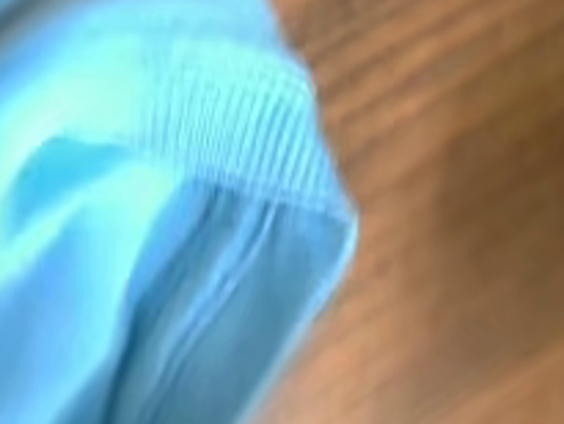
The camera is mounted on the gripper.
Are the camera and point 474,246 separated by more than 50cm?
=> no
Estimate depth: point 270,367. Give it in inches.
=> 7.4in
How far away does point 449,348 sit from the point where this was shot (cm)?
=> 21.5cm
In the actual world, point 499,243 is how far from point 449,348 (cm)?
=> 2.8cm
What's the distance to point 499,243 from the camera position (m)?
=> 0.215m
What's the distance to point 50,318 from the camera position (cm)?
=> 16.9cm
